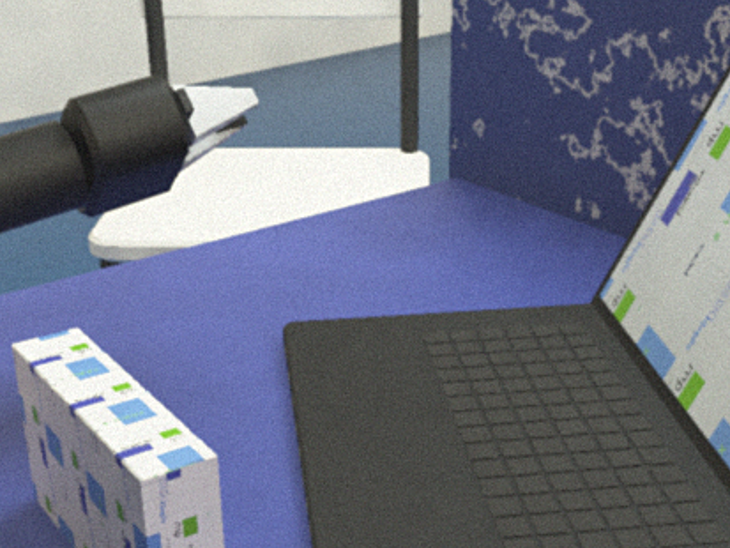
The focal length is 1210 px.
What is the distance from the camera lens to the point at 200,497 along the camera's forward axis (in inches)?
20.53

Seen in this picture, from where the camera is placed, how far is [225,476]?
680 mm

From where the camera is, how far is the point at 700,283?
741 mm

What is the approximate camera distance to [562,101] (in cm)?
104.6

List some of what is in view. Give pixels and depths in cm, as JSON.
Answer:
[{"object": "box", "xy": [126, 488], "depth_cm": 52.0}, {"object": "laptop", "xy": [667, 382], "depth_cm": 73.3}]

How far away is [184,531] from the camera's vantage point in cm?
52.2

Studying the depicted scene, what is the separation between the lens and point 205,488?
0.522 metres
